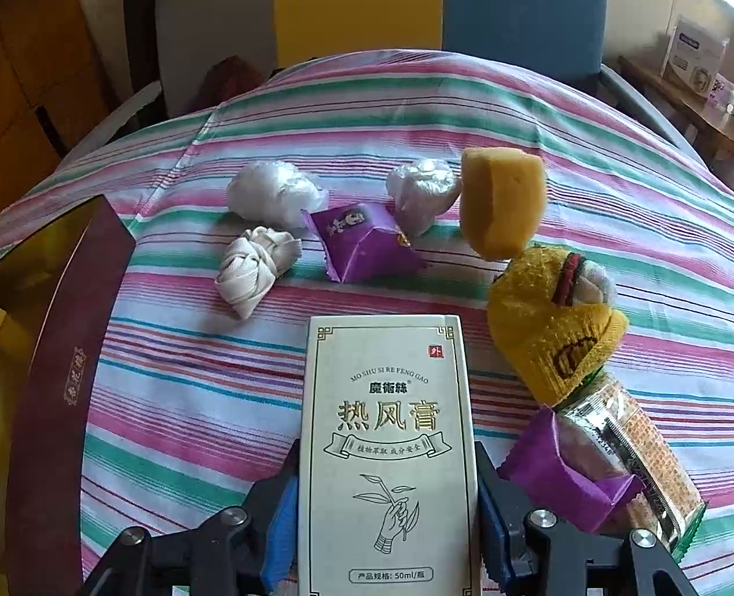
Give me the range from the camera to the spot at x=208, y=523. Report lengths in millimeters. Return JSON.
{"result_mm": 69}

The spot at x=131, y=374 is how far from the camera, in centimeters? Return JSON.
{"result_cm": 17.3}

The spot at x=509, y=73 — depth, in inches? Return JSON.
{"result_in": 11.3}

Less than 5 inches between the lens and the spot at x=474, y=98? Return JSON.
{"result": false}

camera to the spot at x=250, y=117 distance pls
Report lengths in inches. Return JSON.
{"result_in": 13.2}

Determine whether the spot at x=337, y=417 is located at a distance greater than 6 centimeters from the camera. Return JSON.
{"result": true}

